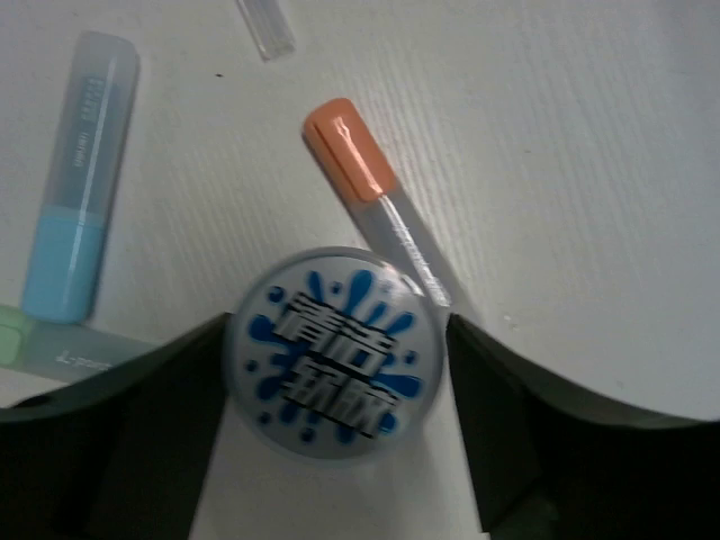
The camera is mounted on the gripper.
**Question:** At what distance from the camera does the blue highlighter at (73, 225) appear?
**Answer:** 17.2 centimetres

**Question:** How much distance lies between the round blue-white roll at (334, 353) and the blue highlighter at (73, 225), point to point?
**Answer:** 12.4 centimetres

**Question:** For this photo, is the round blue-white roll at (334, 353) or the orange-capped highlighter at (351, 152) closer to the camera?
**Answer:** the round blue-white roll

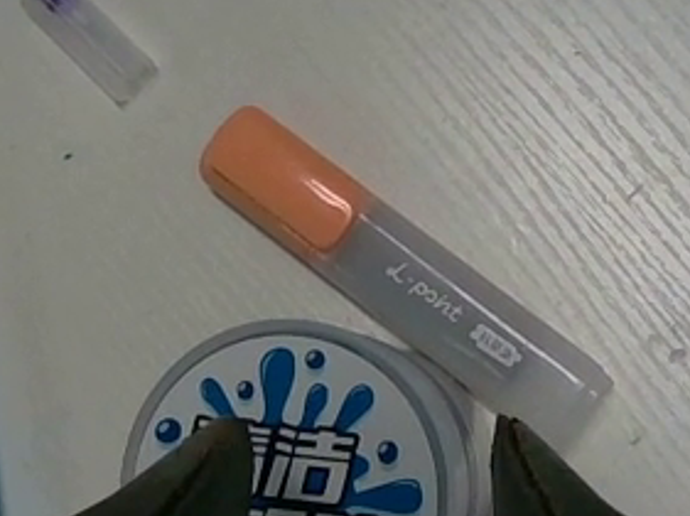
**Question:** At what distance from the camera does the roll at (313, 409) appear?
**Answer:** 17.5 centimetres

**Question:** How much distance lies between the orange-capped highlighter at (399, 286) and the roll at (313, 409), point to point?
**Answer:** 6.6 centimetres

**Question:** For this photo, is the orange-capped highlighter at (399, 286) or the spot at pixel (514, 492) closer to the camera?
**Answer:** the spot at pixel (514, 492)

